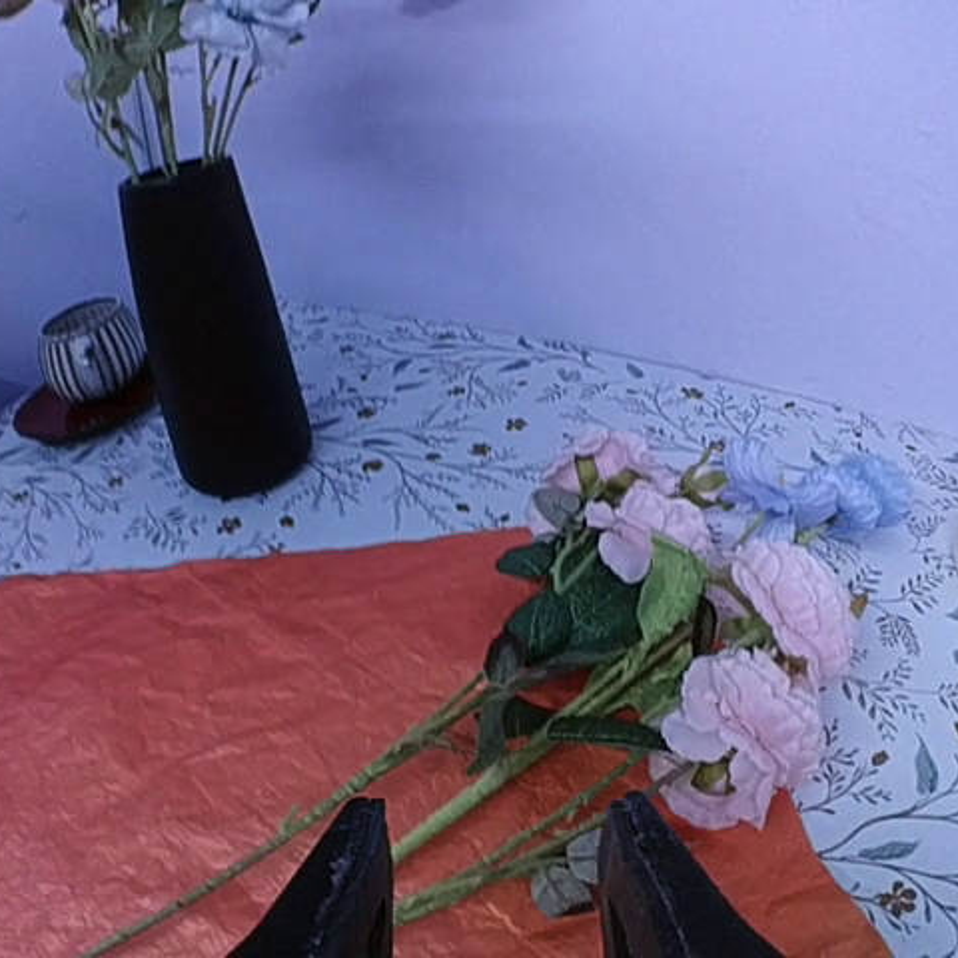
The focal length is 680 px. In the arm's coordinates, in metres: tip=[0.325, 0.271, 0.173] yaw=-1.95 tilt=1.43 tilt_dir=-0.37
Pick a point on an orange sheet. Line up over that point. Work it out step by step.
Orange sheet: pixel (72, 747)
Going straight down, the gripper lands: below the picture
Error right in the picture ≈ -0.214 m
Error up in the picture ≈ 0.104 m
Picture right, in the arm's axes = (cos(yaw), sin(yaw)) = (cos(-1.95), sin(-1.95)) = (-0.370, -0.929)
Picture up, in the arm's axes = (-sin(yaw), cos(yaw)) = (0.929, -0.370)
Move = error right · picture right + error up · picture up = -0.214 · (-0.370, -0.929) + 0.104 · (0.929, -0.370) = (0.176, 0.160) m
Target = tip + move = (0.325, 0.271) + (0.176, 0.160) = (0.501, 0.431) m
Distance to move = √(0.176² + 0.160²) = 0.238 m
Already lined up (within 0.02 m)? 0.238 ≥ 0.02, so no
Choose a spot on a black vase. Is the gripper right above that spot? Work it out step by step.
Black vase: pixel (224, 370)
Going straight down, the gripper lands: below the picture
Error right in the picture ≈ -0.162 m
Error up in the picture ≈ 0.309 m
Picture right, in the arm's axes = (cos(yaw), sin(yaw)) = (cos(-1.95), sin(-1.95)) = (-0.370, -0.929)
Picture up, in the arm's axes = (-sin(yaw), cos(yaw)) = (0.929, -0.370)
Move = error right · picture right + error up · picture up = -0.162 · (-0.370, -0.929) + 0.309 · (0.929, -0.370) = (0.347, 0.036) m
Target = tip + move = (0.325, 0.271) + (0.347, 0.036) = (0.672, 0.307) m
Distance to move = √(0.347² + 0.036²) = 0.349 m
Lined up (within 0.02 m)? 0.349 ≥ 0.02, so no
